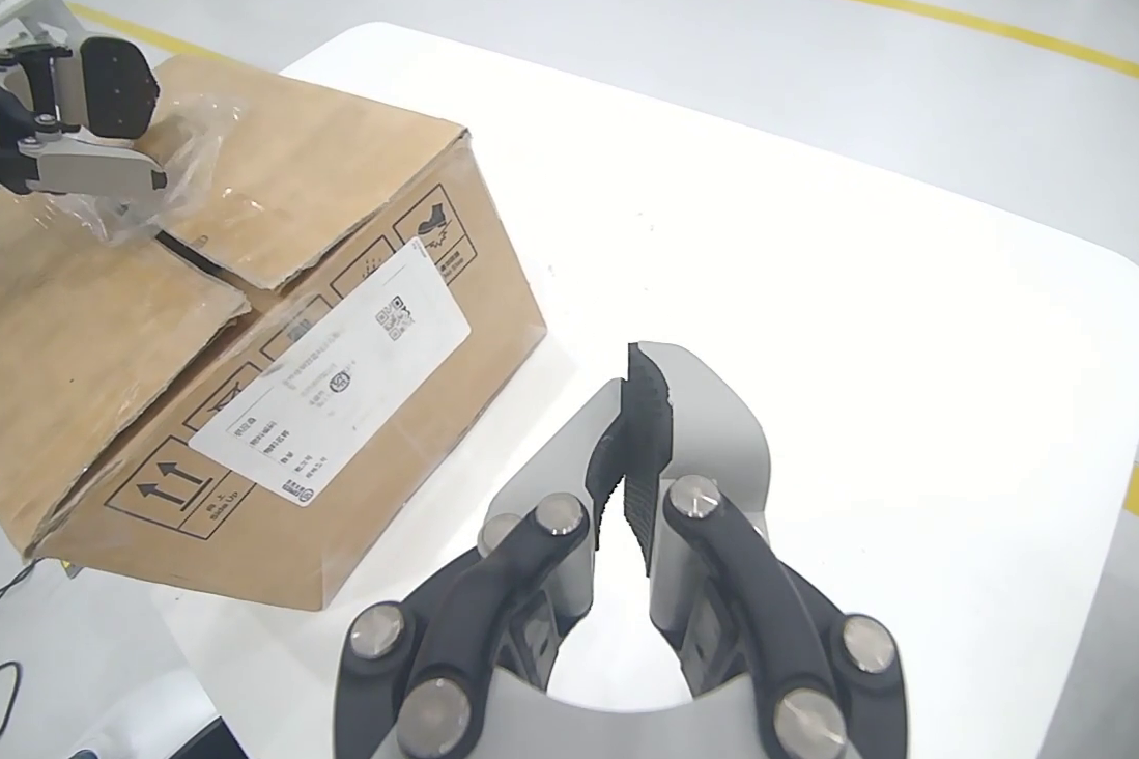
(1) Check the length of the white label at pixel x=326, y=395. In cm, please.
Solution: About 12.8 cm.
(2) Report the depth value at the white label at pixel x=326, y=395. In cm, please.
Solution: That's 23.7 cm.
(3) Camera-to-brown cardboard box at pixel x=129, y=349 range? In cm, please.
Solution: The depth is 19.7 cm.
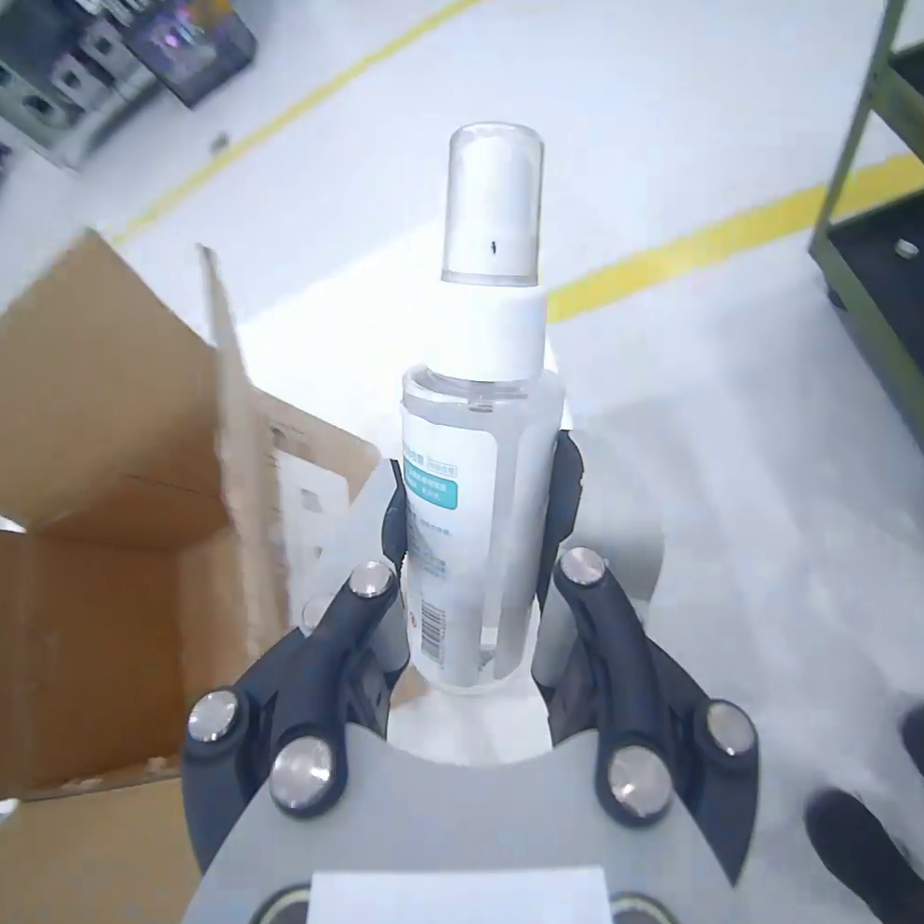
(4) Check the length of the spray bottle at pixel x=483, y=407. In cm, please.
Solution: About 13.4 cm.
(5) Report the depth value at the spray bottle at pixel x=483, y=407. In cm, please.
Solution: That's 9.3 cm.
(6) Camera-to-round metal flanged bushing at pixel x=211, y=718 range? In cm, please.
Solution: The depth is 6.8 cm.
